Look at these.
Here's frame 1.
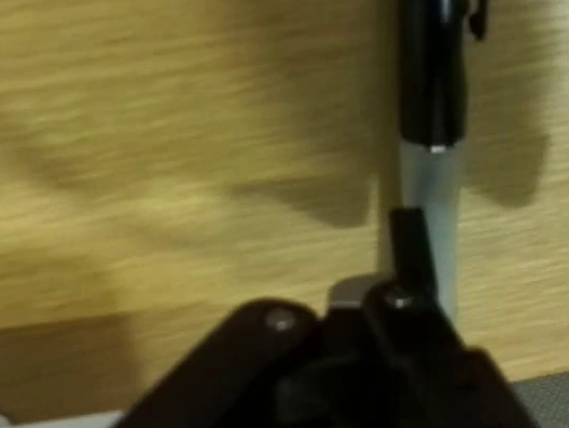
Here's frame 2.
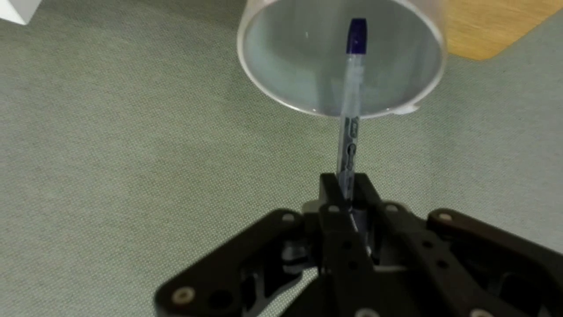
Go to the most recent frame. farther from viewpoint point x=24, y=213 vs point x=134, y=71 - Point x=134, y=71.
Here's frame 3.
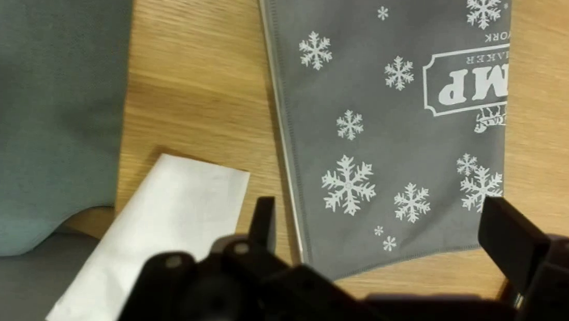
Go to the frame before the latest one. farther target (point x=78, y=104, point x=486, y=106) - Point x=486, y=106.
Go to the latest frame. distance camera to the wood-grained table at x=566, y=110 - 12 inches.
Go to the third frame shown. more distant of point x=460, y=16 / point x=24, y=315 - Point x=24, y=315.
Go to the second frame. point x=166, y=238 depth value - 11 inches.
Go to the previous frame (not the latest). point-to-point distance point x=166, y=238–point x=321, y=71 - 8 inches.
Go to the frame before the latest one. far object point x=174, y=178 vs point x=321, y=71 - Point x=174, y=178.
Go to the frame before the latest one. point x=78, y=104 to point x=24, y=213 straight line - 4 inches.
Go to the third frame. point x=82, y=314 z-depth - 11 inches.
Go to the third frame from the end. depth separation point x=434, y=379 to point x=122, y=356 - 4 inches.
